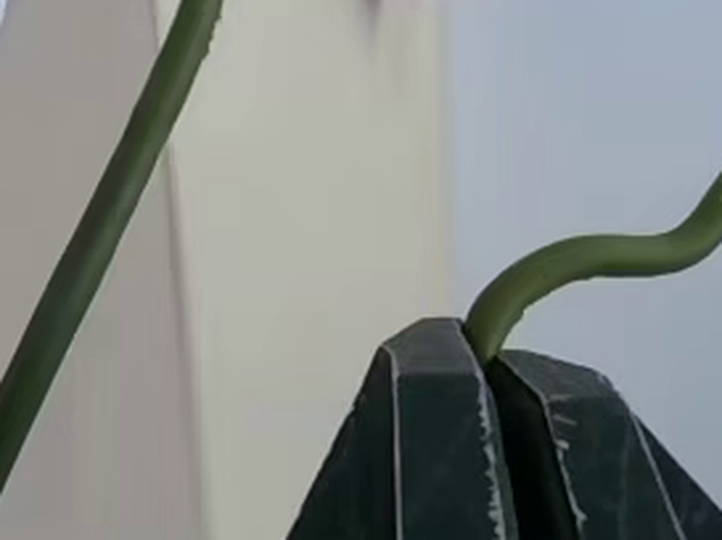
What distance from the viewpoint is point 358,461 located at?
70 mm

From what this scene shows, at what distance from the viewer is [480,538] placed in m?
0.062

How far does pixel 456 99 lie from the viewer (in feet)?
2.220

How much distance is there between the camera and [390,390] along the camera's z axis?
75 millimetres

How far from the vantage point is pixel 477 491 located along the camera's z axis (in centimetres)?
6.6

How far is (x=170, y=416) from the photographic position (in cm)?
34.6
